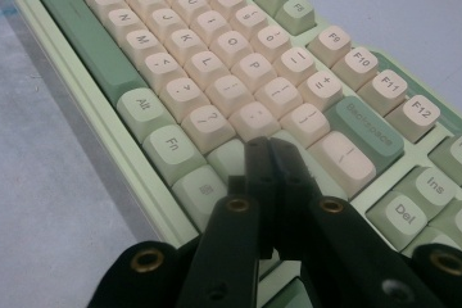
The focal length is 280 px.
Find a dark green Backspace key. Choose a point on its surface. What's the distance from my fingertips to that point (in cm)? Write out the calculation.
Where the fingertips would meet: pixel (266, 170), depth ≈ 11.2 cm
Dark green Backspace key: pixel (363, 128), depth ≈ 12.3 cm
Forward = object depth - fingertip depth = 12.3 - 11.2 = 1.1 cm
Right of the fingertips ≈ 4.4 cm
Down from the fingertips ≈ -1.8 cm
Straight-line distance = sqrt(forward^2 + right^2 + down^2) = sqrt(1.1^2 + 4.4^2 + (-1.8)^2) = 4.9 cm
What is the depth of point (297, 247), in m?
0.080
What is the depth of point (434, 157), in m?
0.126
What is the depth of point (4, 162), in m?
0.125
